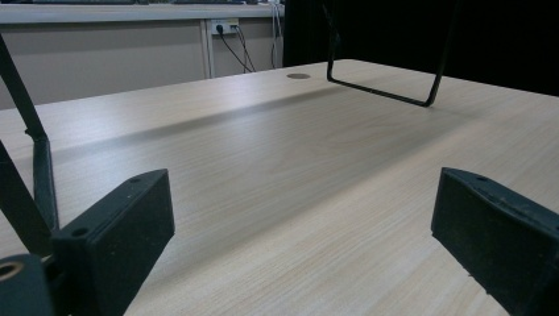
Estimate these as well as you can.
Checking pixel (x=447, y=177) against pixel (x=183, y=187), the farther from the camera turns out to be pixel (x=183, y=187).
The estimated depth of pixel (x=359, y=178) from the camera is 247mm.
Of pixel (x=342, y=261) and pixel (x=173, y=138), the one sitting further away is pixel (x=173, y=138).
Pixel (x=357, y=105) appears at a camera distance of 422mm.
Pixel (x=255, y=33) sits 1785mm from the camera.
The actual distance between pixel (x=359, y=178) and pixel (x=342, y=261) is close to 97mm.
